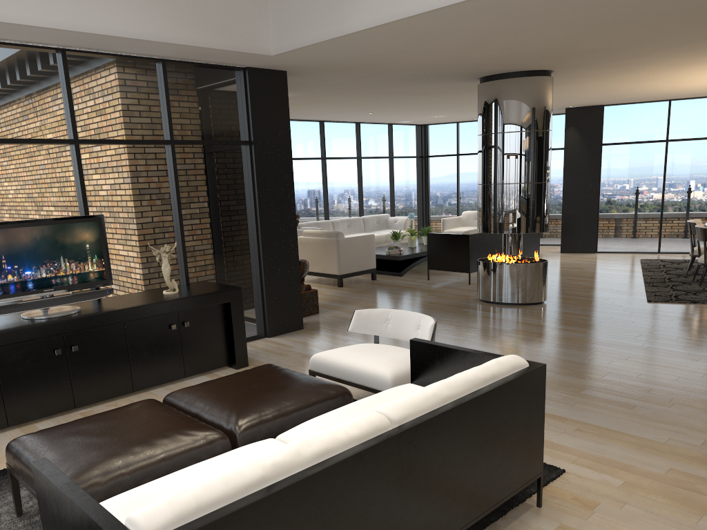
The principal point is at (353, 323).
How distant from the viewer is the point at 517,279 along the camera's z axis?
750 centimetres

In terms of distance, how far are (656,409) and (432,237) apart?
18.6ft

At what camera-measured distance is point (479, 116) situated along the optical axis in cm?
741

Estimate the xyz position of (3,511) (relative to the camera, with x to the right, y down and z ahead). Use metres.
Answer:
(-1.85, 0.99, 3.21)

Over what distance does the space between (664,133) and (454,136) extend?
435cm

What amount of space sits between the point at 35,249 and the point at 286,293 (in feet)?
8.88

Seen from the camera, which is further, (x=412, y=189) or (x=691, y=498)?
(x=412, y=189)

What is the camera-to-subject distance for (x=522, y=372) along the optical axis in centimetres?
278

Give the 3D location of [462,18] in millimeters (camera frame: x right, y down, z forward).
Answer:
(793, -2225, 4442)

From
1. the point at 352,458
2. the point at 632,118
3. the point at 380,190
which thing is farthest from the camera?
the point at 380,190

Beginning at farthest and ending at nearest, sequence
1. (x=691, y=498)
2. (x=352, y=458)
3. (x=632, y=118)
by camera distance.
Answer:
(x=632, y=118) > (x=691, y=498) > (x=352, y=458)

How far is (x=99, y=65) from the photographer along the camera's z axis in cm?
507

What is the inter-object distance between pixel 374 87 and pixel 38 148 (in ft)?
14.2

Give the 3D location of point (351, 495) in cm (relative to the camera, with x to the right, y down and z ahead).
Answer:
(-1, 58, 204)

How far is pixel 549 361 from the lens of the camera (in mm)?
5346

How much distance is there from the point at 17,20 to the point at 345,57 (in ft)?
9.05

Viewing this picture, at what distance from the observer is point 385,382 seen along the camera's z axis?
3844 millimetres

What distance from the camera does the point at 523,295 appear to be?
753 centimetres

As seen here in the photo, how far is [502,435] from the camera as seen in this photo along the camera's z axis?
2.68 metres

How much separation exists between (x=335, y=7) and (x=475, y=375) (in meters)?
3.55

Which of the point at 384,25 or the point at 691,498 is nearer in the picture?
the point at 691,498

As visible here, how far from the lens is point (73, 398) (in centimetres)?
462

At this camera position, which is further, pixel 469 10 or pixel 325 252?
pixel 325 252
